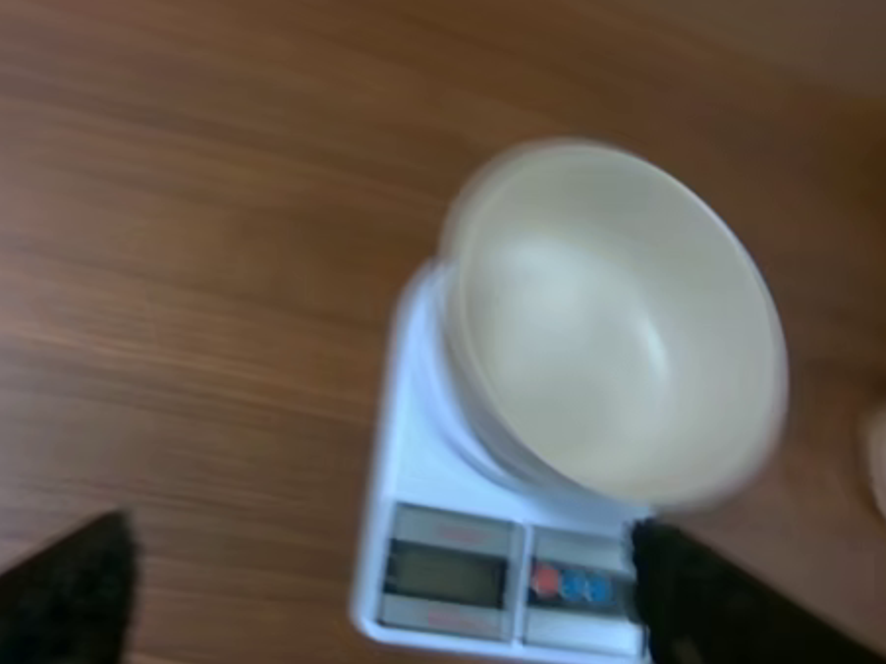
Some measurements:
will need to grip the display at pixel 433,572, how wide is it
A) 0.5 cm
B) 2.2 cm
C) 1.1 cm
B) 2.2 cm
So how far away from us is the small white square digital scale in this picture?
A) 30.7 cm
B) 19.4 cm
A) 30.7 cm
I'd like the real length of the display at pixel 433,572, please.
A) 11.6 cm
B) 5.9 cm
B) 5.9 cm
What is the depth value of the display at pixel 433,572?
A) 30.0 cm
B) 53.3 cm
A) 30.0 cm
